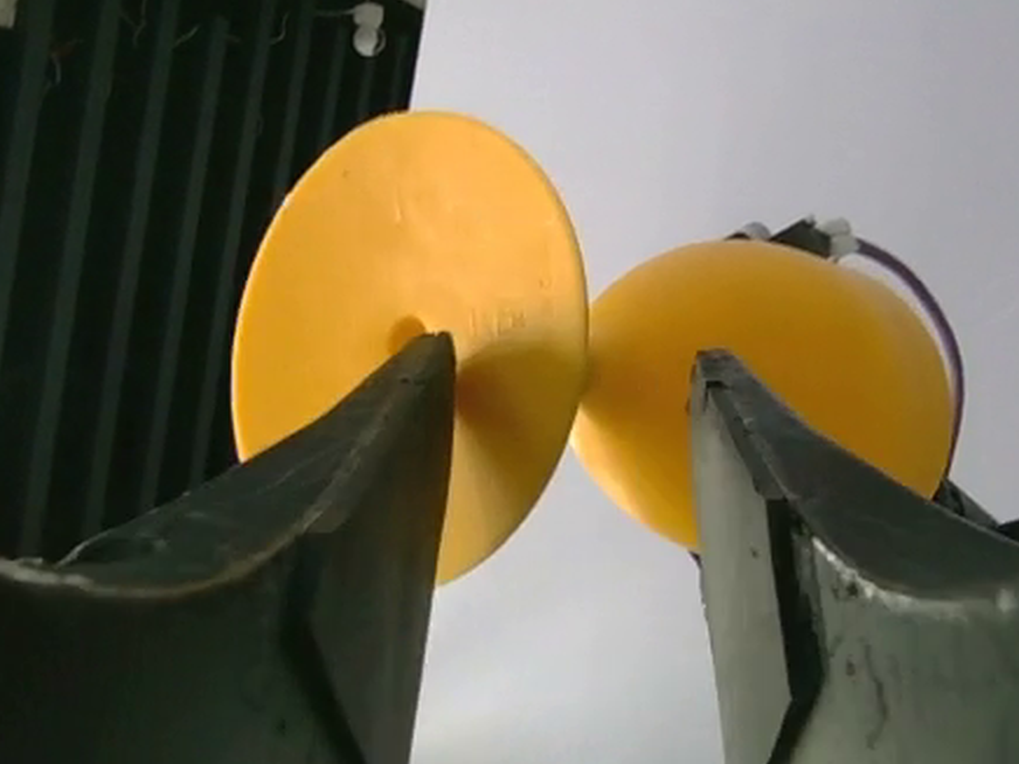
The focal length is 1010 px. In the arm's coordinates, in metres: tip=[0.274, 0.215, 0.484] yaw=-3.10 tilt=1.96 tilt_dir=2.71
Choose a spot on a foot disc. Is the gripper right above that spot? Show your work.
Foot disc: pixel (414, 295)
Spot straight below the gripper: (569, 360)
Offset right in the image: about 0.001 m
Offset up in the image: about -0.003 m
Image right, in the arm's axes = (cos(yaw), sin(yaw)) = (cos(-3.10), sin(-3.10)) = (-0.999, -0.042)
Image up, in the arm's axes = (-sin(yaw), cos(yaw)) = (0.042, -0.999)
Move = offset right * image right + offset up * image up = 0.001 * (-0.999, -0.042) + (-0.003) * (0.042, -0.999) = (-0.001, 0.003) m
Goal = tip + move = (0.274, 0.215) + (-0.001, 0.003) = (0.273, 0.218) m
Length of the move = sqrt((-0.001)^2 + 0.003^2) = 0.003 m
Lined up (within 0.02 m)? 0.003 < 0.02, so yes
